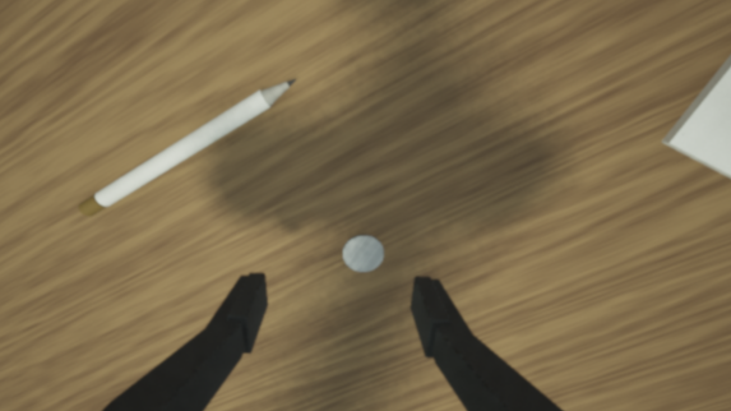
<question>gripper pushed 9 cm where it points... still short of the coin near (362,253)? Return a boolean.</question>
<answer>False</answer>
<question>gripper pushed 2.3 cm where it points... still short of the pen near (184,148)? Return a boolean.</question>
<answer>True</answer>
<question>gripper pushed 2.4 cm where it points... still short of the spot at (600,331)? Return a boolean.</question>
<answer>True</answer>
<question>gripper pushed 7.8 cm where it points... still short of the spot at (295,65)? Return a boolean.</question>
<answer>False</answer>
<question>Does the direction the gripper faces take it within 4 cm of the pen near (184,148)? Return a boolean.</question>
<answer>False</answer>
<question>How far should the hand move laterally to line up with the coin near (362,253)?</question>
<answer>Right 1.2 cm</answer>
